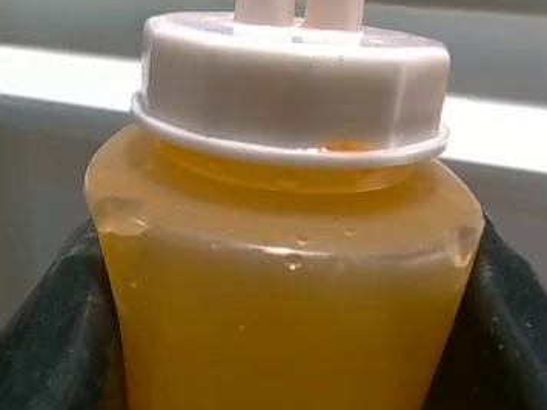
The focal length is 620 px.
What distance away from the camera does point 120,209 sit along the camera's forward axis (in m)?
0.065

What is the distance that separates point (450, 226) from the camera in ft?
0.222

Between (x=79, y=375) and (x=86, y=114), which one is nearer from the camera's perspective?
(x=79, y=375)

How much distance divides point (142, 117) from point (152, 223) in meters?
0.013

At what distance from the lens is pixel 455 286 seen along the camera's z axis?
0.068 m

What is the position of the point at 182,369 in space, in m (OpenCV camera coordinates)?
(-0.010, 0.017, 0.066)

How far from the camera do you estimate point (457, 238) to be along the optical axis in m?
0.067

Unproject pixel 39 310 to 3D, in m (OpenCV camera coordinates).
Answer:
(-0.024, 0.011, 0.064)

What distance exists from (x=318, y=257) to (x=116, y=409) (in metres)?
0.027

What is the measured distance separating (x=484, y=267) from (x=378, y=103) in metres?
0.025

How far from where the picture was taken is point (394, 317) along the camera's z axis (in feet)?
0.210

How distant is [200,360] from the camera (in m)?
0.065

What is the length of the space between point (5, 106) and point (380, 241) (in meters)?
0.160

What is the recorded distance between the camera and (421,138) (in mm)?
72

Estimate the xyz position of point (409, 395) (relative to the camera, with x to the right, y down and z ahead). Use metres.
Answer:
(0.015, 0.022, 0.073)

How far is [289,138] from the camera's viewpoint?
0.061 meters

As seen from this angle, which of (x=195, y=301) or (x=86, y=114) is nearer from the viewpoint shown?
(x=195, y=301)

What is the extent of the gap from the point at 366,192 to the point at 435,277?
1.1 centimetres

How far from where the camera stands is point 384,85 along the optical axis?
6.0 cm
